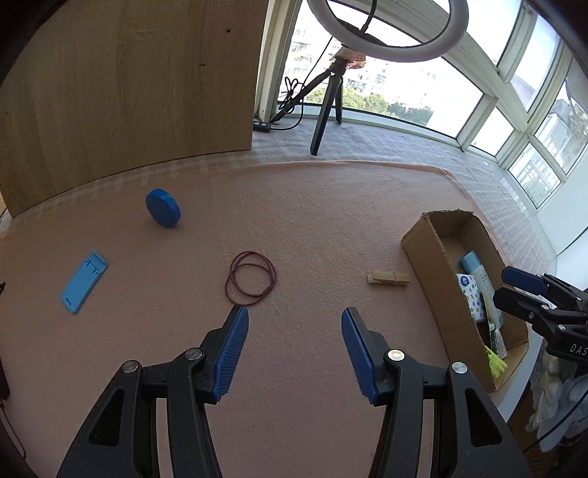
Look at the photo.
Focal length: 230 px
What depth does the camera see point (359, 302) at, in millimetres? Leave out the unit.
245

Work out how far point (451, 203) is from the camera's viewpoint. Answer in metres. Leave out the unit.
0.423

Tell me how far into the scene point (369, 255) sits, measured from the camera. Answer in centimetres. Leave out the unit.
28.4

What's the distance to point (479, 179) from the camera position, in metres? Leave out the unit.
0.610

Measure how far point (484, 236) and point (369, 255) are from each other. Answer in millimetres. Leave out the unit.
239

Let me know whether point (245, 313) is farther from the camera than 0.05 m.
Yes

